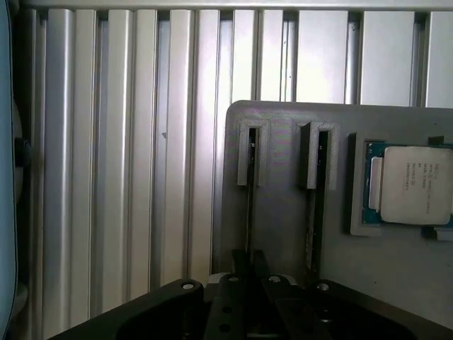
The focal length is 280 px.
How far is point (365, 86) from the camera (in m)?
0.170
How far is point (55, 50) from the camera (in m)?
0.182
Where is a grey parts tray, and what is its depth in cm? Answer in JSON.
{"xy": [308, 229], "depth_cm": 16.5}
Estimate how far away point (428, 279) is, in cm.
16.4
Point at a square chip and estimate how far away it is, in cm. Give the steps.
Position in the image: (417, 173)
Endpoints: (415, 223), (418, 146)
Size in the image = sqrt((418 - 415)^2 + (223 - 146)^2) = 77 px
True size: about 4.2 cm
Distance from the camera = focal length * true size / size in the image = 280 * 4.2 / 77 = 15.3 cm
